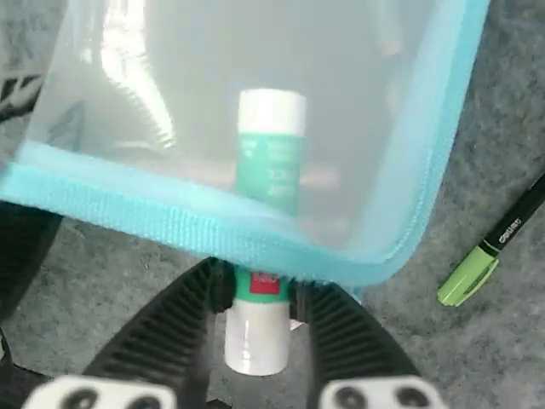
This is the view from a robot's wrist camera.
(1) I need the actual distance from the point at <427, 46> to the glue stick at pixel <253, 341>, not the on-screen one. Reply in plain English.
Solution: Estimated: 6.3 inches.
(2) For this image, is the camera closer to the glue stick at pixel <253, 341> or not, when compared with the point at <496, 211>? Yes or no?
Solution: Yes
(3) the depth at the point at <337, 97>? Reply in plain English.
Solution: 7.8 inches.
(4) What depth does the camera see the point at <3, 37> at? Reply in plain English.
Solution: That's 7.4 inches.
